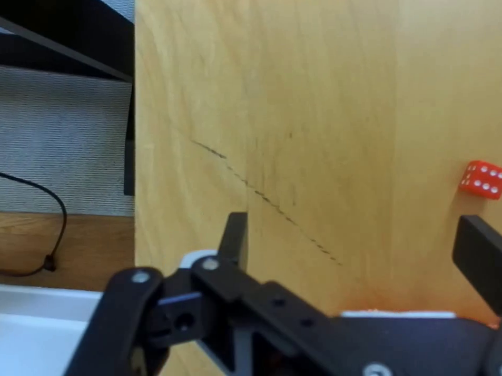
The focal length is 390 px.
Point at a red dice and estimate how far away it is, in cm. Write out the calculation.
Pixel: (484, 180)
Edges: (479, 196), (490, 163)
Size in the image = √((490 - 479)² + (196 - 163)²) = 35 px
Actual size ≈ 1.6 cm
Distance = focal length × actual size / size in the image = 390 × 1.6 / 35 = 17.8 cm
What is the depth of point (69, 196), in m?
1.078
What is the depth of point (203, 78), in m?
0.214
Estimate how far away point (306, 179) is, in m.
0.208
